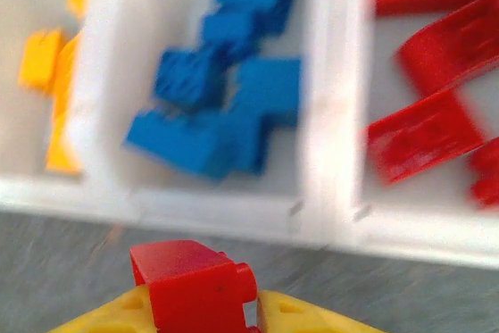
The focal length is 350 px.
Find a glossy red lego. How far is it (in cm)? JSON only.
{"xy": [430, 132], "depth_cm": 17.2}
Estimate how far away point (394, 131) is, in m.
0.178
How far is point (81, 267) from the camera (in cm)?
25.8
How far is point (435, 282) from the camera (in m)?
0.181
